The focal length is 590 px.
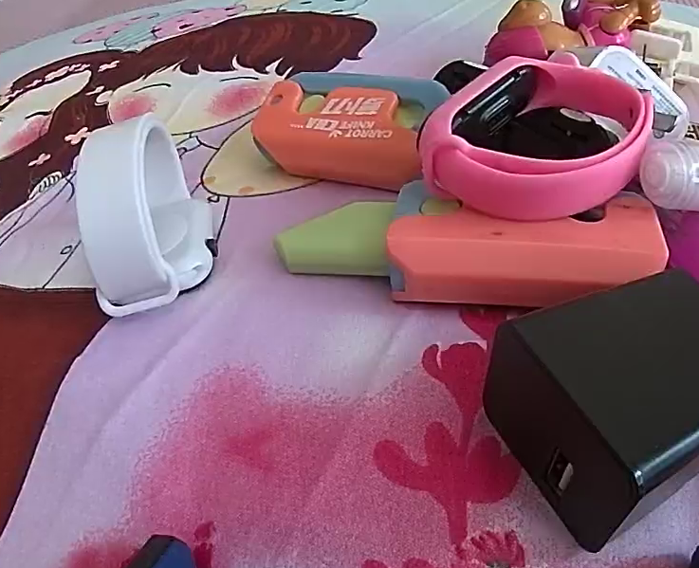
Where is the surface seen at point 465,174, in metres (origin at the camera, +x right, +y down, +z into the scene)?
(0.027, -0.026, 0.135)

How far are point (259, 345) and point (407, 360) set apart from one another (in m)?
0.037

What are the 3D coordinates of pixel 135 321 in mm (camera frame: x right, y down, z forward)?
(-61, 9, 157)

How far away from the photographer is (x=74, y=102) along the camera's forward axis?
0.279 metres

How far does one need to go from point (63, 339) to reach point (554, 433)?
0.135 m

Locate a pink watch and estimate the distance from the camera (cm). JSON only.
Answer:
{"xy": [537, 141], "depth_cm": 16.2}

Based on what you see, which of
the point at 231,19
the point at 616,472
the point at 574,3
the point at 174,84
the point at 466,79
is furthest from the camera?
the point at 231,19

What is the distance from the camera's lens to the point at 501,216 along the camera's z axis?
13.8 centimetres

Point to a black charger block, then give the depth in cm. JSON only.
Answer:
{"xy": [632, 402], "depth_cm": 8.9}

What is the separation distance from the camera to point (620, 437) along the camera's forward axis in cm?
8.3

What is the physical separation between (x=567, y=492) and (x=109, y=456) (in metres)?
0.101

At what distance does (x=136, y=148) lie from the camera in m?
0.145

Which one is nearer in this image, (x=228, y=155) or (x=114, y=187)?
(x=114, y=187)

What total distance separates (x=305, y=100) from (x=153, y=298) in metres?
0.092

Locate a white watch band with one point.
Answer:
(143,212)

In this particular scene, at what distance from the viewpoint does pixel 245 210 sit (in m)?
0.191

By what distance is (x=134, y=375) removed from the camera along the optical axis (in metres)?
0.142

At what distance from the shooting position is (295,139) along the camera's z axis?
194mm

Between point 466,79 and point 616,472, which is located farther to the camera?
point 466,79

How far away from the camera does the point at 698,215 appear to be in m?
0.134
